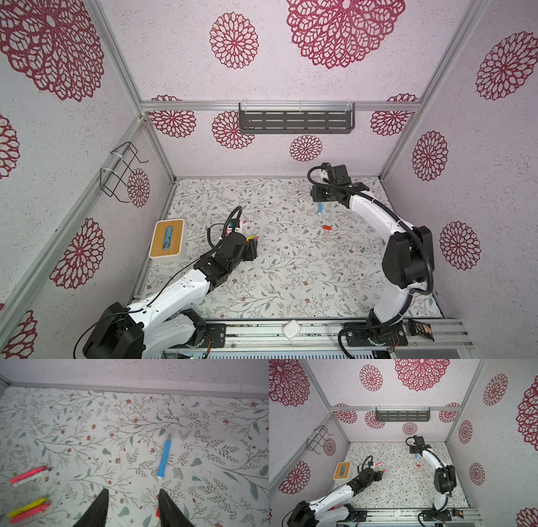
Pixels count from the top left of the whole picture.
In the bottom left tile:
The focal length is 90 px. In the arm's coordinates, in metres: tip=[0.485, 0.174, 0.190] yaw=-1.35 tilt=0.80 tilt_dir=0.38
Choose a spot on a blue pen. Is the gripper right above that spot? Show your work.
Blue pen: pixel (164, 459)
Spot straight below the gripper: (142, 481)
Gap right in the image ~ 0.061 m
Gap up in the image ~ 0.053 m
Image right, in the arm's axes = (cos(yaw), sin(yaw)) = (cos(-1.35), sin(-1.35)) = (0.219, -0.976)
Image up, in the arm's axes = (-sin(yaw), cos(yaw)) = (0.976, 0.219)
Move = gap right * image right + gap up * image up = 0.061 * (0.219, -0.976) + 0.053 * (0.976, 0.219) = (0.065, -0.048) m
Goal = tip + move = (0.485, 0.174) + (0.065, -0.048) = (0.550, 0.126) m
Length of the move = sqrt(0.065**2 + (-0.048)**2) = 0.081 m
Lined up (within 0.02 m)? 0.081 >= 0.02, so no
